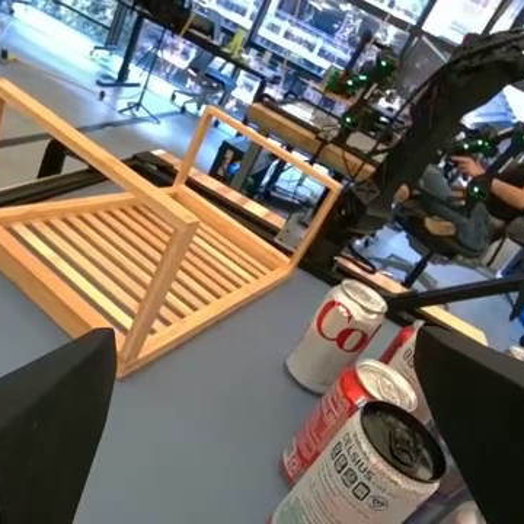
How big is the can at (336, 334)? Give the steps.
Physical span: about 12.6 cm
Edge pixels: (302, 385), (369, 288)
Apparent span = sqrt((369 - 302)^2 + (385 - 288)^2) = 118 px
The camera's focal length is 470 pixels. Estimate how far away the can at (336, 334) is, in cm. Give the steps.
Distance from the camera = focal length * physical span / apparent span = 470 * 12.6 / 118 = 50.2 cm
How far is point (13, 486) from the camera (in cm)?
6.5
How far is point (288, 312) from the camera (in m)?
0.638
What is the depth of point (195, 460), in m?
0.372
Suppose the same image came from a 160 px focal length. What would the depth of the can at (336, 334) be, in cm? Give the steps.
Distance from the camera = focal length * physical span / apparent span = 160 * 12.6 / 118 = 17.1 cm
